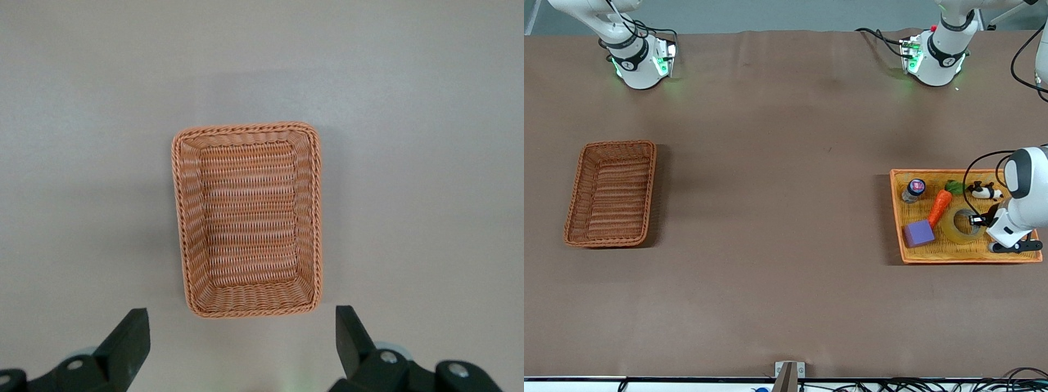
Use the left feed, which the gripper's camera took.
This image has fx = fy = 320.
claw tip to the basket at (x=245, y=128) distance (inches): 15.4
